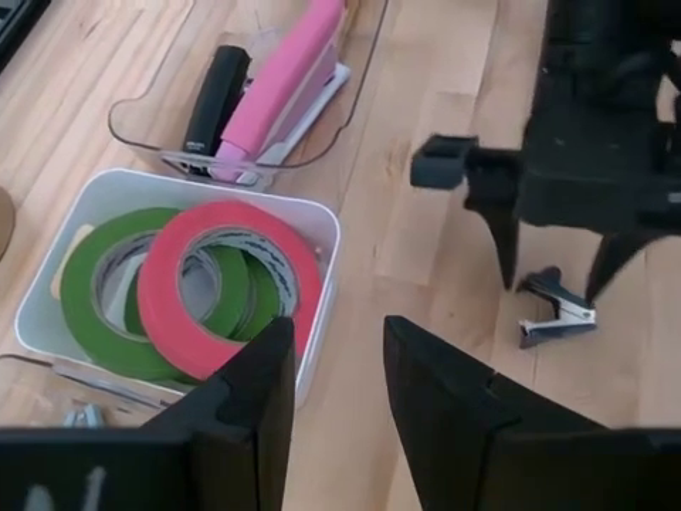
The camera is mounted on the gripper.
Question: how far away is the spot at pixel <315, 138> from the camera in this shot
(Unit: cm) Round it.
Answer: Around 42 cm.

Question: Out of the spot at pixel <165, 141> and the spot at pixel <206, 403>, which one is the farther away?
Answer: The spot at pixel <165, 141> is the more distant one.

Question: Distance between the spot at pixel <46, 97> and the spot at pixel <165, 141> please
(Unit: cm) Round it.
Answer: It's about 17 cm.

